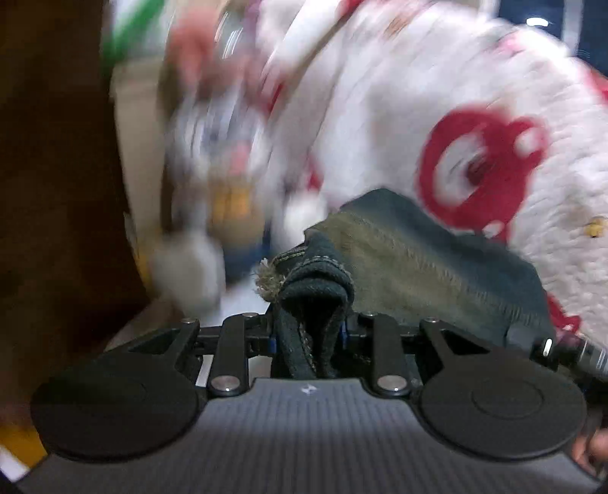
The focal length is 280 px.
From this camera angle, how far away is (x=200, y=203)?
41.2cm

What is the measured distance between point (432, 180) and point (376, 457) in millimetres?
445

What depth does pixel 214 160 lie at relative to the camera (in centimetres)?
40.3

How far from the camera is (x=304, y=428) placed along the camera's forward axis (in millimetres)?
48

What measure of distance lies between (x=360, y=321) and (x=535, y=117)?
0.44m

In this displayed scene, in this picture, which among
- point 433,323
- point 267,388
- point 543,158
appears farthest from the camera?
point 543,158

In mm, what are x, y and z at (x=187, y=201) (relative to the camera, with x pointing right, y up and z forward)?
(-188, 57, 417)

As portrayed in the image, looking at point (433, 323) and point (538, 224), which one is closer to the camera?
point (433, 323)

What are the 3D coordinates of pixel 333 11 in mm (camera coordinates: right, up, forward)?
(52, 441, 420)

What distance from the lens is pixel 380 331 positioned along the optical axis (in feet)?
0.29

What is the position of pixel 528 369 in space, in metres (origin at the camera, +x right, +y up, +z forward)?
(0.061, -0.036, 0.053)

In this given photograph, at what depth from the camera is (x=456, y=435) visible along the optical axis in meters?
0.04

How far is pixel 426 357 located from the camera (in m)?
0.08

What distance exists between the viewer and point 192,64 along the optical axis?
0.35 meters

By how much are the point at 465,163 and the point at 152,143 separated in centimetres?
51.0

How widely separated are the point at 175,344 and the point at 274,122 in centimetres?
46.7

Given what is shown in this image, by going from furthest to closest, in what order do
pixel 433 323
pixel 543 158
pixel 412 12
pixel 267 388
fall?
1. pixel 412 12
2. pixel 543 158
3. pixel 433 323
4. pixel 267 388

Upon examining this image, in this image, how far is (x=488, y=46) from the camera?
32.1 centimetres

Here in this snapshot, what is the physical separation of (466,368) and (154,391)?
7.8 centimetres

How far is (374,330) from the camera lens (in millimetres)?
90

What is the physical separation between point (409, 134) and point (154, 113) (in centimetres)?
41.6

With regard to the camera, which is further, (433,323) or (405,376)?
(433,323)

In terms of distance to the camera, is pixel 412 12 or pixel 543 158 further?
pixel 412 12
